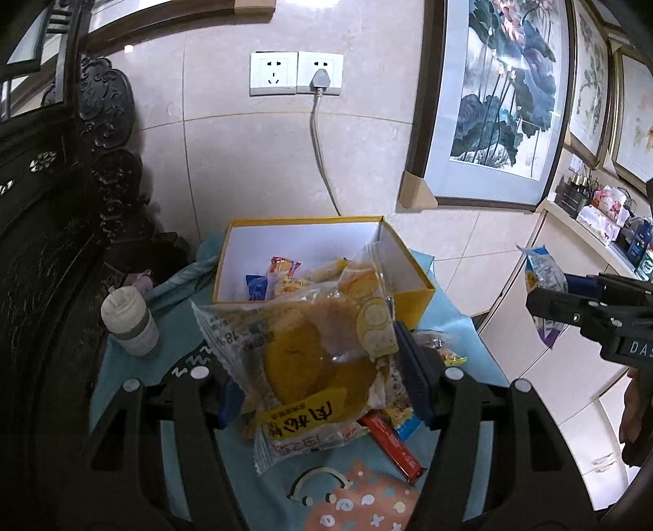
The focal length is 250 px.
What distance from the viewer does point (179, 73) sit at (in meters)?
0.30

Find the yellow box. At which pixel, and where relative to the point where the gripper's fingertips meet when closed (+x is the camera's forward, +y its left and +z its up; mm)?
(420,292), offset (222, -141, -14)

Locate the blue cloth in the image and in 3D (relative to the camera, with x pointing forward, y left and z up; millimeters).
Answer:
[179, 326], at (390, 265, -121)

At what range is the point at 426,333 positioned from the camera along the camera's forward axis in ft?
1.27

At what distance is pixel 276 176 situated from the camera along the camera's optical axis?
0.49 metres

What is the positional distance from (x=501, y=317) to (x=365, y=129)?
3.909ft

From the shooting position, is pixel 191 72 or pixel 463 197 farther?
pixel 463 197

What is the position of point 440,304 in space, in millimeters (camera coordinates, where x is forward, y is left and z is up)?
(495, -247, -95)

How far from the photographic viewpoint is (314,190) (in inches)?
20.74

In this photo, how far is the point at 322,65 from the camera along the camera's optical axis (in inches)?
14.31

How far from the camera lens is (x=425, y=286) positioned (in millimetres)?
378

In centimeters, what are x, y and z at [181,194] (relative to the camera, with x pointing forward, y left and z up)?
(45.2, 30.3, 13.7)

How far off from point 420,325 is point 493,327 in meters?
1.04

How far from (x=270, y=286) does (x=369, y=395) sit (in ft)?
1.23

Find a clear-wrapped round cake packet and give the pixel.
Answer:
(314, 360)

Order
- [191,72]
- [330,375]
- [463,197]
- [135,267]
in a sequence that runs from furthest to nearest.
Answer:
[463,197] > [135,267] > [191,72] > [330,375]

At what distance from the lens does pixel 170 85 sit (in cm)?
31.3

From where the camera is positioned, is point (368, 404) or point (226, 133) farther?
point (226, 133)

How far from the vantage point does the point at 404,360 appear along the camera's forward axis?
0.09 metres

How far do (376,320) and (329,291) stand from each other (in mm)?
21
